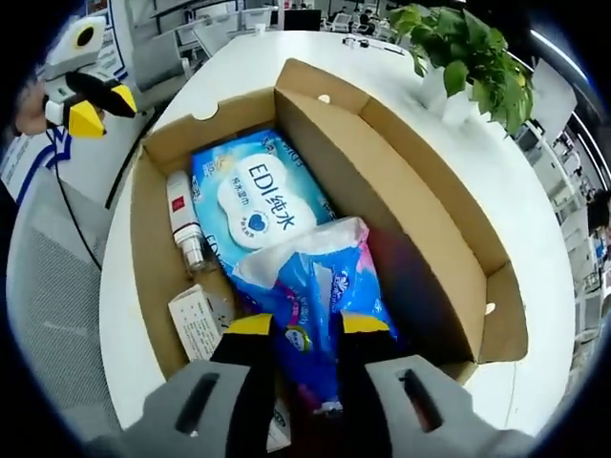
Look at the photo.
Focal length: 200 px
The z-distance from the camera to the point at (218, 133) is 0.183 m.
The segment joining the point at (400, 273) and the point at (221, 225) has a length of 0.148 m.
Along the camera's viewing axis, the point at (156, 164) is 0.164 m out.
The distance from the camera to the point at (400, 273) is 0.116 m.
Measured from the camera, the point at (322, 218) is 0.171 m away.
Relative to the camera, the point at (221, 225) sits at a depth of 0.168 m.
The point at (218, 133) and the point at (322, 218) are 0.142 m apart.
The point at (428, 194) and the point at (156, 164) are 0.297 m apart.
